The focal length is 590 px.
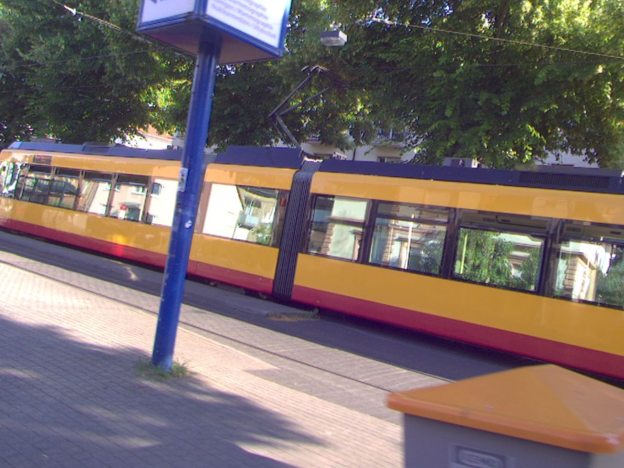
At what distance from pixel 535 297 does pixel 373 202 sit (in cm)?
356

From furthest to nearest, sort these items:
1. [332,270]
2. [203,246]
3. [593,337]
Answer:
[203,246] > [332,270] > [593,337]

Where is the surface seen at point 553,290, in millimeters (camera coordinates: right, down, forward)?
(3968, 886, 9427)

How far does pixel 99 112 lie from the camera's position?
2798 cm

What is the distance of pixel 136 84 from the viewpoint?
26.9 m

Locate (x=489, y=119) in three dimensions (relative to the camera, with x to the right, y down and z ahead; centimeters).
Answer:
(451, -278, 1463)

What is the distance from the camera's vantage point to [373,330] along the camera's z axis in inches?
472

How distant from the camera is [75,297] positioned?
9541 mm

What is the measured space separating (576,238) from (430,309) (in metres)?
2.79

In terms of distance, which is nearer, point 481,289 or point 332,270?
point 481,289

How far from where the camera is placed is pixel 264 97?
2148 centimetres

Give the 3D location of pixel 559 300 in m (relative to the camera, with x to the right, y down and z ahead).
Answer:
(3.99, 1.04, 9.22)

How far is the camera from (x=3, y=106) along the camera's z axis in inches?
1291

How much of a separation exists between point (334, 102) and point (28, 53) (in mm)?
16314

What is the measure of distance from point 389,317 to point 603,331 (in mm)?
3785

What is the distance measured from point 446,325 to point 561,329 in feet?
6.43

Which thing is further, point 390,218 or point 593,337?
point 390,218

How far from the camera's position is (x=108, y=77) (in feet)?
85.7

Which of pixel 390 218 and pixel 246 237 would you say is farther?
pixel 246 237

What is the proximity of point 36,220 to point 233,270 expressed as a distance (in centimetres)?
959

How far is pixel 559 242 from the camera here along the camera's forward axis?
9310 millimetres

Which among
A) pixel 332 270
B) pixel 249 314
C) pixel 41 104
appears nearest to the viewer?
pixel 249 314

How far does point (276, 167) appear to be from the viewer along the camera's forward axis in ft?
44.5
